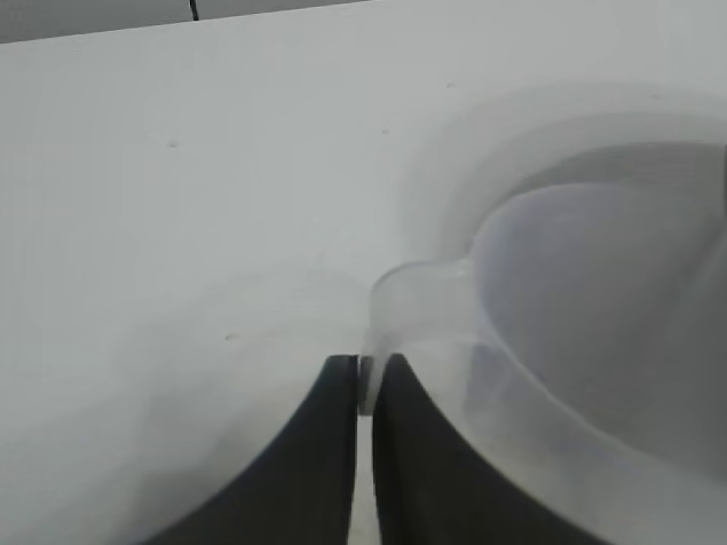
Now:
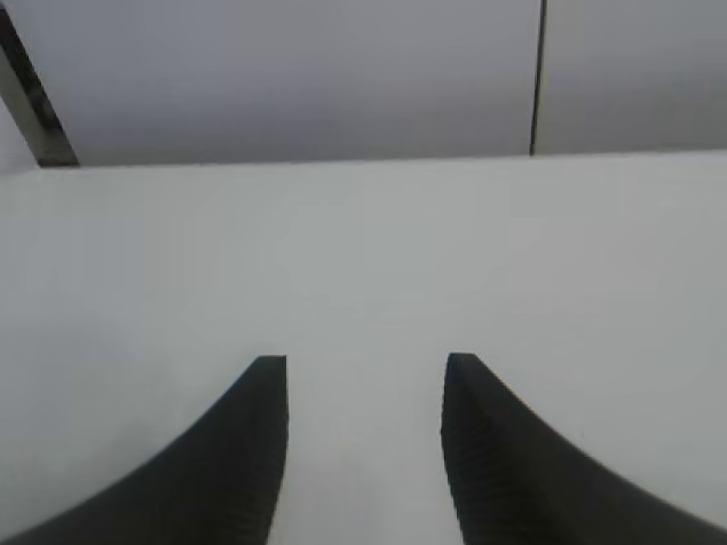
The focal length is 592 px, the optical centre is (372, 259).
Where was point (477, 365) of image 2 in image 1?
on the gripper
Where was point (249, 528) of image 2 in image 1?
on the gripper
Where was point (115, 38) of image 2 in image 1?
out of view
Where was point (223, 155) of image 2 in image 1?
out of view
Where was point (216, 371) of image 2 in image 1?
out of view
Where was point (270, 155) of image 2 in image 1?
out of view
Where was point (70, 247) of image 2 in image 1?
out of view
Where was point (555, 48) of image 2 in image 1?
out of view
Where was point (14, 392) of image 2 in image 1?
out of view
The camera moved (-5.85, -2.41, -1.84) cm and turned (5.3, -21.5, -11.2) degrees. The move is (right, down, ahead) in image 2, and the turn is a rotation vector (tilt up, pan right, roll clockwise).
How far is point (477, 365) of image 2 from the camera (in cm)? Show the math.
In image 1: it moves with the camera, so can't triangulate
Depth ~ 11.3 cm
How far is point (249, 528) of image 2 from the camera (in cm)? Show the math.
In image 1: it moves with the camera, so can't triangulate
Depth ~ 9.0 cm
